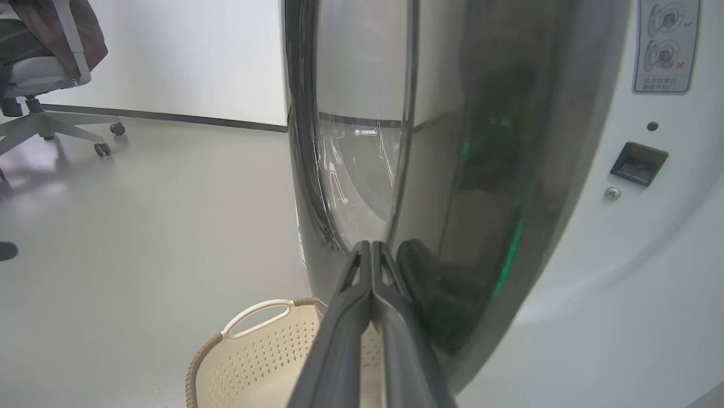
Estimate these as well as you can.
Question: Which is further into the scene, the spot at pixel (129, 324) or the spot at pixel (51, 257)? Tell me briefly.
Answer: Probably the spot at pixel (51, 257).

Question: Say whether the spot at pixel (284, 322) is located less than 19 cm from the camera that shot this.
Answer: No

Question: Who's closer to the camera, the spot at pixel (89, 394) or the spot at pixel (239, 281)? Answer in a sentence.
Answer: The closer one is the spot at pixel (89, 394).

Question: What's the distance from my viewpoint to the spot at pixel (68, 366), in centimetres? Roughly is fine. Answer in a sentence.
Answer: I'd say 42 cm.

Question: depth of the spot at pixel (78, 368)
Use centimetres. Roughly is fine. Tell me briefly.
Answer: Roughly 42 cm from the viewpoint.

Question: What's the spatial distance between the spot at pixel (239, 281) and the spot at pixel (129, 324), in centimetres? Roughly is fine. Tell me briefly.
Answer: About 20 cm, straight-line.

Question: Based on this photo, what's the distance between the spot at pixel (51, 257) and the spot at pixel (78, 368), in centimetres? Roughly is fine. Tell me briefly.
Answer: About 35 cm.

